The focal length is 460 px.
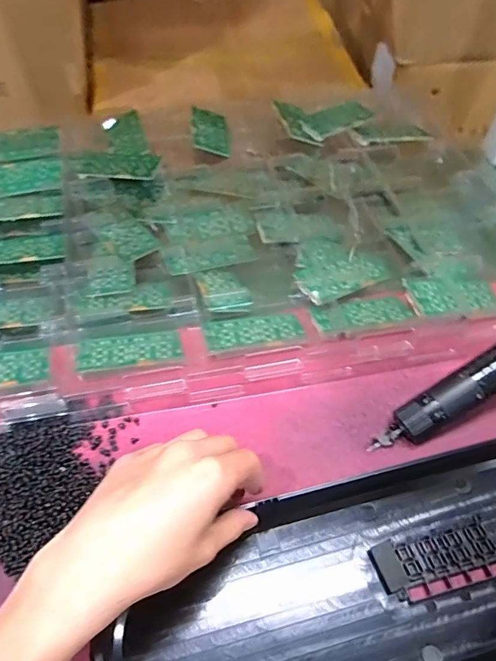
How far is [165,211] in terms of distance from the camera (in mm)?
529

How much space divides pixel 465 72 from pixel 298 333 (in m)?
0.869

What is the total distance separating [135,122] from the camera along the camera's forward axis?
623mm

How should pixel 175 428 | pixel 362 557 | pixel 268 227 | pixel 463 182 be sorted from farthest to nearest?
pixel 463 182 > pixel 268 227 > pixel 175 428 > pixel 362 557

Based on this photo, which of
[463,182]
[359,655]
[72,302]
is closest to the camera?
[359,655]

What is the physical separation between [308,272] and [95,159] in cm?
30.2

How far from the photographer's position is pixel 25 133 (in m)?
0.614

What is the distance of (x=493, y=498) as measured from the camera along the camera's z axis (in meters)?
0.342

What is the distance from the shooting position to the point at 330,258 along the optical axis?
498mm

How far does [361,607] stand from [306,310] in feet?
0.885

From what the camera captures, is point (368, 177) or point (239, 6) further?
point (239, 6)

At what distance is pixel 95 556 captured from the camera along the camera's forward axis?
7.90 inches

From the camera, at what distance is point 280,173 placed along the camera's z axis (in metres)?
0.600

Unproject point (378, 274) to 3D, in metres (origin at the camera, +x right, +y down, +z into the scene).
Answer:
(0.131, -0.052, 0.489)

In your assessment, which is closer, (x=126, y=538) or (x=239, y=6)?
(x=126, y=538)

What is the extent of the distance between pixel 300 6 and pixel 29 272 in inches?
43.91

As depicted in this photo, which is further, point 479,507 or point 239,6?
point 239,6

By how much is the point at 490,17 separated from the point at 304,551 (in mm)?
1023

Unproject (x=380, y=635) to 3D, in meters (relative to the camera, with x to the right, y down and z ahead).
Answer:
(0.088, 0.202, 0.276)

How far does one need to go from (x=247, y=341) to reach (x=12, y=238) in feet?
0.895

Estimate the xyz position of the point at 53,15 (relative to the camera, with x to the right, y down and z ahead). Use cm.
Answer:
(-32.0, -50.0, 84.2)

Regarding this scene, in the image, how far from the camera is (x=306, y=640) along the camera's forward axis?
27.1cm

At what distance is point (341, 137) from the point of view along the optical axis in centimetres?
63.3
